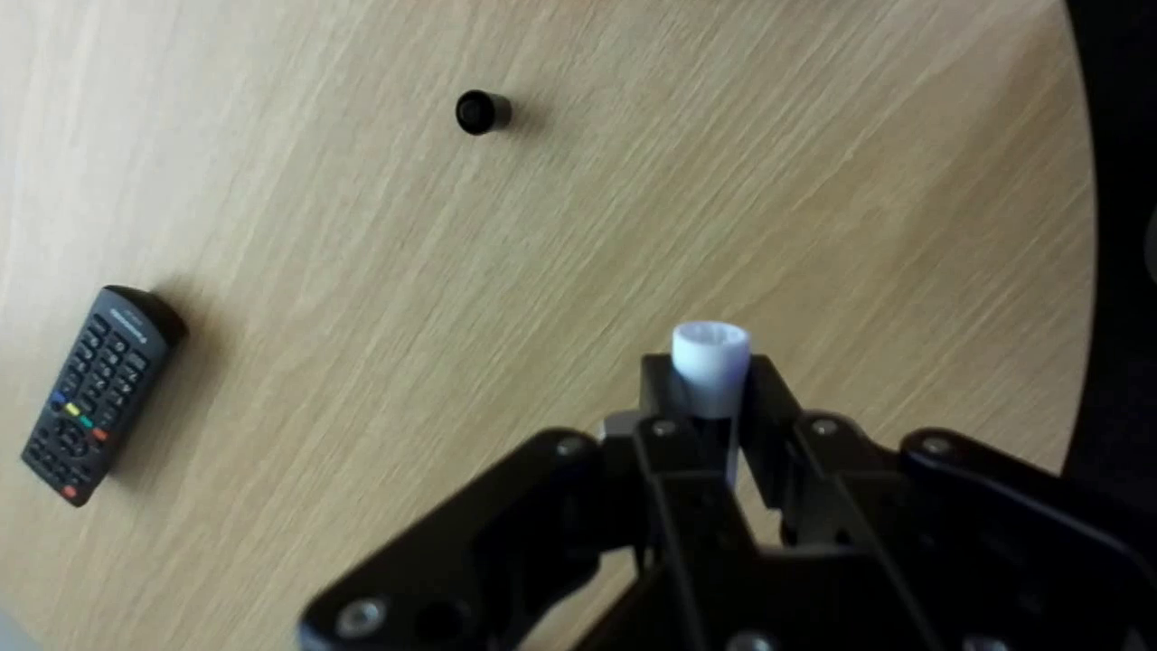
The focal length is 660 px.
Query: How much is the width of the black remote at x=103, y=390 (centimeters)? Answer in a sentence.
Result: A gripper closing on the black remote at x=103, y=390 needs an opening of about 5.2cm.
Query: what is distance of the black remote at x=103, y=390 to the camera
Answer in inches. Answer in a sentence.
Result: The estimated depth of the black remote at x=103, y=390 from the camera is 15.0in.
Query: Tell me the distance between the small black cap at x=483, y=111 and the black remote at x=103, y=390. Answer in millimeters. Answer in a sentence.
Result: The actual distance between the small black cap at x=483, y=111 and the black remote at x=103, y=390 is close to 286mm.
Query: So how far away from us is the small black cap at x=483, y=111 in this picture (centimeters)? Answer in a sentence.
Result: Relative to the camera, the small black cap at x=483, y=111 sits at a depth of 27.2cm.
